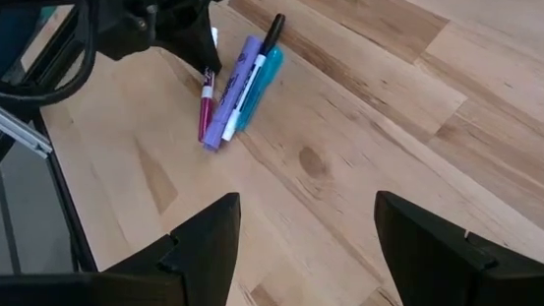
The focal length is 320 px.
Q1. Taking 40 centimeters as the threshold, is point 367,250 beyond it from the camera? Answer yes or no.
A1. No

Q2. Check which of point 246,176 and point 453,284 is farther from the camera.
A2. It's point 246,176.

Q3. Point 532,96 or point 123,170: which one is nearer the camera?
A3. Point 532,96, it seems.

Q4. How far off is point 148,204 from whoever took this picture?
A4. Looks like 35 centimeters.

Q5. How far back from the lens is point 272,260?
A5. I'd say 26 centimeters.

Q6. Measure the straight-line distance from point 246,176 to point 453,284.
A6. ~24 centimeters

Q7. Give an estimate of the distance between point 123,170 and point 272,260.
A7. Estimated: 23 centimeters.

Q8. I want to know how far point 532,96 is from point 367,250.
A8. Close to 15 centimeters.

